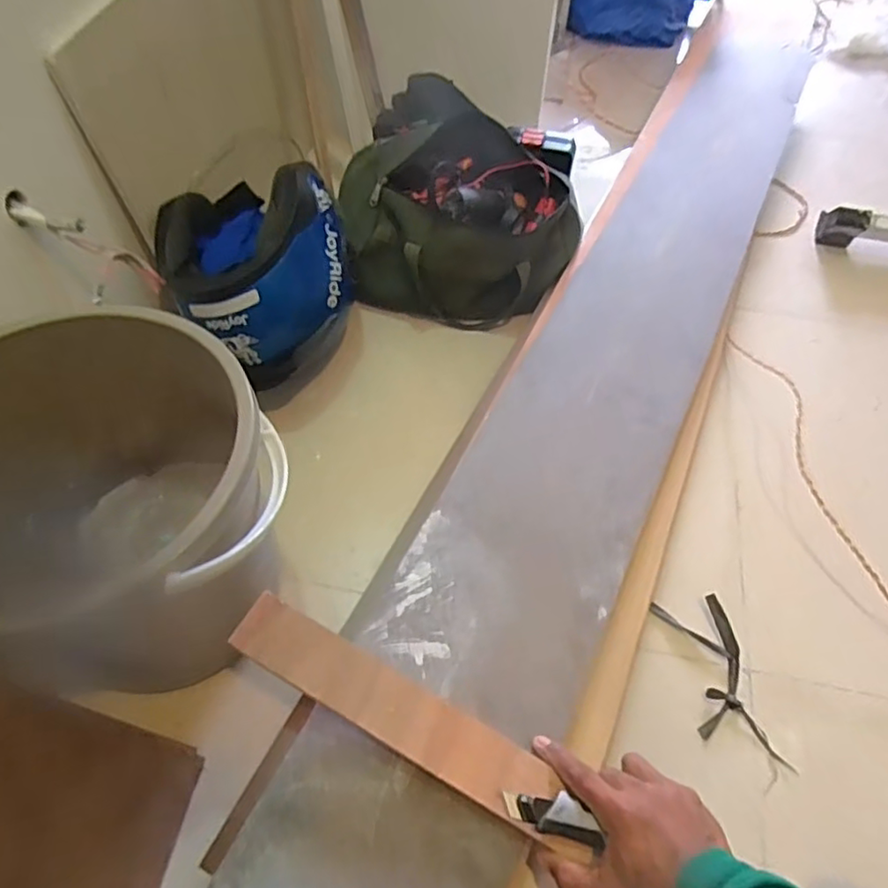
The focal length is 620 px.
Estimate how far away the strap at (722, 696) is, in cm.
67.3
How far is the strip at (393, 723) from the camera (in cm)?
54.2
